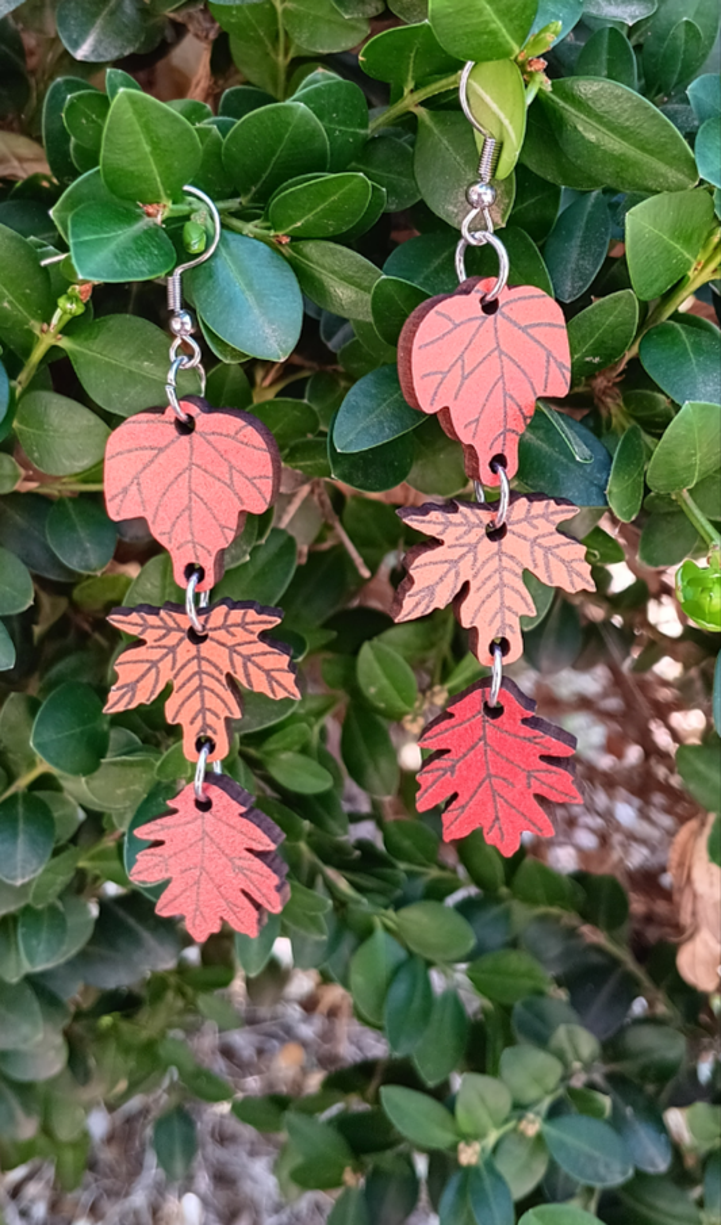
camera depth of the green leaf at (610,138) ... 5.4 inches.
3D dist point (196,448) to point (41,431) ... 1.0 inches.
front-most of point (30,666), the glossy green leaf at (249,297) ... The glossy green leaf at (249,297).
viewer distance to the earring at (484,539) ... 5.7 inches.
